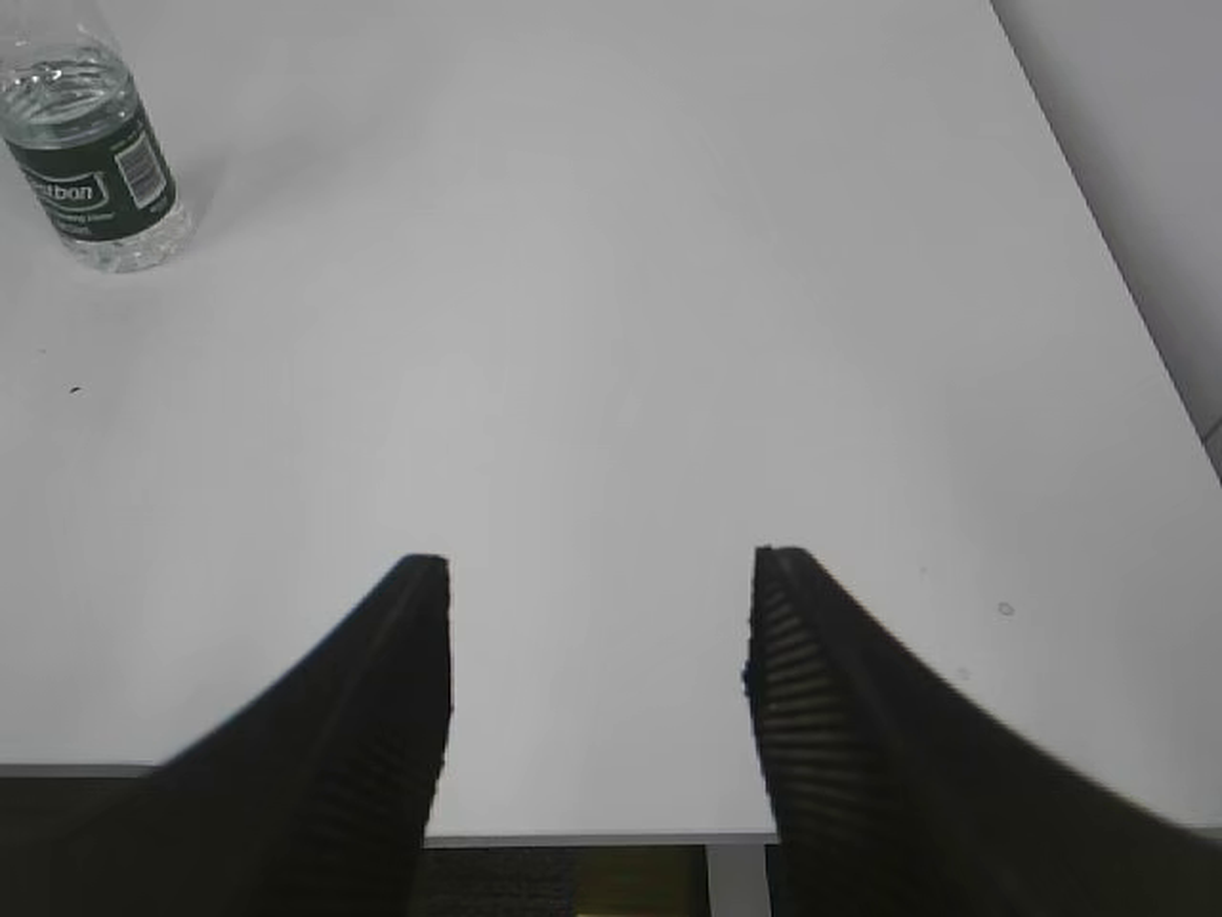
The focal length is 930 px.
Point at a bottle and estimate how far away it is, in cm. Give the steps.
Location: (94, 161)
Edge pixels: (14, 161), (141, 104)
Size in the image = √((141 − 14)² + (161 − 104)²) = 139 px
Actual size ≈ 6.1 cm
Distance = focal length × actual size ÷ size in the image = 930 × 6.1 ÷ 139 = 40.8 cm
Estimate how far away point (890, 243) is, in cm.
54.1
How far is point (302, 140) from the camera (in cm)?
54.8
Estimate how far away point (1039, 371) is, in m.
0.490
